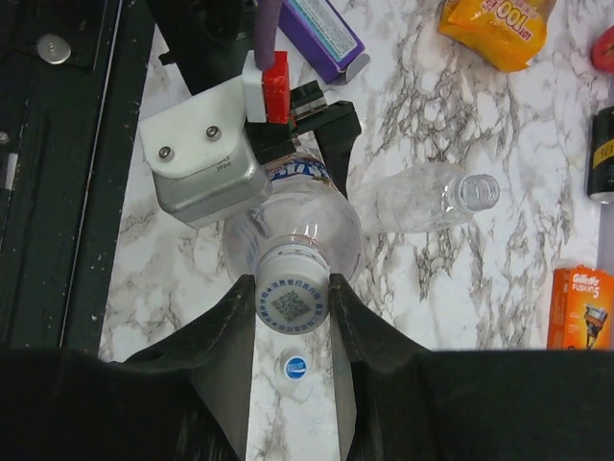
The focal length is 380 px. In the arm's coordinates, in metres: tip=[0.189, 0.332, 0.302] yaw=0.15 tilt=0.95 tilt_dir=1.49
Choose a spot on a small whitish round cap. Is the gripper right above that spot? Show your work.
Small whitish round cap: at (293, 273)
Where the gripper would land: (294, 282)
Offset right in the picture ≈ -0.004 m
Offset up in the picture ≈ 0.005 m
Picture right, in the arm's axes = (cos(yaw), sin(yaw)) = (cos(0.15), sin(0.15)) = (0.989, 0.149)
Picture up, in the arm's axes = (-sin(yaw), cos(yaw)) = (-0.149, 0.989)
Move = offset right * picture right + offset up * picture up = -0.004 * (0.989, 0.149) + 0.005 * (-0.149, 0.989) = (-0.005, 0.004) m
Target = tip + move = (0.189, 0.332) + (-0.005, 0.004) = (0.184, 0.336) m
Distance to move = sqrt((-0.005)^2 + 0.004^2) = 0.006 m
Lined up (within 0.02 m)? 0.006 < 0.02, so yes
